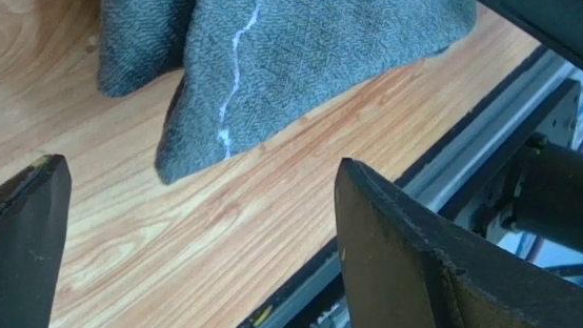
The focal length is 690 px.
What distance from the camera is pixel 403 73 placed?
332 mm

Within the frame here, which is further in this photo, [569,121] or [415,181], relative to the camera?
[569,121]

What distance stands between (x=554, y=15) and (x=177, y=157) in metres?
0.170

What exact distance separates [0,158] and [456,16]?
20.9cm

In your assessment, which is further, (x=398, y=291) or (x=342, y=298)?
(x=342, y=298)

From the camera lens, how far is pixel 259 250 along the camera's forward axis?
0.284m

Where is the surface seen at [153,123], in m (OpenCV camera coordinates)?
(-0.044, -0.013, 0.211)

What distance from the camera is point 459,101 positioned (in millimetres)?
396

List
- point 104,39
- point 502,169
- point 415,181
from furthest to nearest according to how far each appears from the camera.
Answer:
point 502,169 → point 415,181 → point 104,39

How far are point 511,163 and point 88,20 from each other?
1.151 feet

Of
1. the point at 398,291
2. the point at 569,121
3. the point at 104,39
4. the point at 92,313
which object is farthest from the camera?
the point at 569,121

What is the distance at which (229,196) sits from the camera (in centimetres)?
25.6

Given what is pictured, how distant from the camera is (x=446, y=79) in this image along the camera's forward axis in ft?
1.223

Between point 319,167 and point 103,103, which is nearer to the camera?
point 103,103

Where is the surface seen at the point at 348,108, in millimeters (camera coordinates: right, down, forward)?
(24, -24, 302)

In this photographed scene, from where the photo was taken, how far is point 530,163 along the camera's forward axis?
468mm

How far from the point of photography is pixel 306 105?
23.6 centimetres

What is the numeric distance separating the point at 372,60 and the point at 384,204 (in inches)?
6.11

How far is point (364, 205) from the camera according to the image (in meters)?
0.122

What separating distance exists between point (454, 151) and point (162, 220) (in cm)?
22.9

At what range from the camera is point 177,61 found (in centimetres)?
19.2

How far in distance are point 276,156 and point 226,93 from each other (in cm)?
7.3

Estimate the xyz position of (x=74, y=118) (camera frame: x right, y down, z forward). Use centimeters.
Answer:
(-6.1, -1.3, 18.6)
